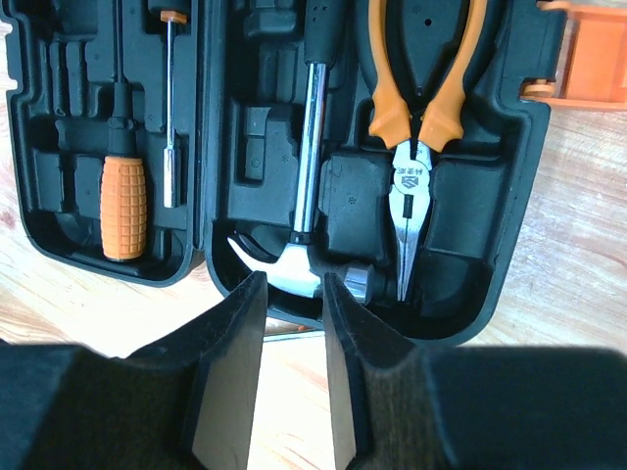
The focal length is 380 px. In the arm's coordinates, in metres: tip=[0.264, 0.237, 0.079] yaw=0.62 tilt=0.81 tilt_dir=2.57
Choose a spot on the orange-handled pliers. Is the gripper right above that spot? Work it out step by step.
Orange-handled pliers: pixel (409, 198)
Spot straight below the gripper: (322, 265)
Error right in the image ≈ 0.038 m
Error up in the image ≈ 0.032 m
Image right, in the arm's axes = (cos(yaw), sin(yaw)) = (cos(0.62), sin(0.62)) = (0.814, 0.581)
Image up, in the arm's axes = (-sin(yaw), cos(yaw)) = (-0.581, 0.814)
Move = error right * image right + error up * image up = 0.038 * (0.814, 0.581) + 0.032 * (-0.581, 0.814) = (0.012, 0.048) m
New position = tip + move = (0.264, 0.237) + (0.012, 0.048) = (0.276, 0.285) m
Distance to move = sqrt(0.012^2 + 0.048^2) = 0.049 m
Lined up (within 0.02 m)? 0.049 >= 0.02, so no
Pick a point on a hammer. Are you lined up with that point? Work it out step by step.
Hammer: pixel (299, 269)
Spot straight below the gripper: (322, 265)
Error right in the image ≈ -0.010 m
Error up in the image ≈ -0.002 m
Image right, in the arm's axes = (cos(yaw), sin(yaw)) = (cos(0.62), sin(0.62)) = (0.814, 0.581)
Image up, in the arm's axes = (-sin(yaw), cos(yaw)) = (-0.581, 0.814)
Move = error right * image right + error up * image up = -0.010 * (0.814, 0.581) + (-0.002) * (-0.581, 0.814) = (-0.007, -0.007) m
New position = tip + move = (0.264, 0.237) + (-0.007, -0.007) = (0.257, 0.230) m
Distance to move = sqrt((-0.007)^2 + (-0.007)^2) = 0.010 m
Lined up (within 0.02 m)? 0.010 < 0.02, so yes
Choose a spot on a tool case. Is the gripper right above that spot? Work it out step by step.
Tool case: pixel (240, 69)
Spot straight below the gripper: (322, 265)
Error right in the image ≈ -0.047 m
Error up in the image ≈ 0.096 m
Image right, in the arm's axes = (cos(yaw), sin(yaw)) = (cos(0.62), sin(0.62)) = (0.814, 0.581)
Image up, in the arm's axes = (-sin(yaw), cos(yaw)) = (-0.581, 0.814)
Move = error right * image right + error up * image up = -0.047 * (0.814, 0.581) + 0.096 * (-0.581, 0.814) = (-0.094, 0.051) m
New position = tip + move = (0.264, 0.237) + (-0.094, 0.051) = (0.170, 0.288) m
Distance to move = sqrt((-0.094)^2 + 0.051^2) = 0.107 m
Lined up (within 0.02 m)? 0.107 >= 0.02, so no
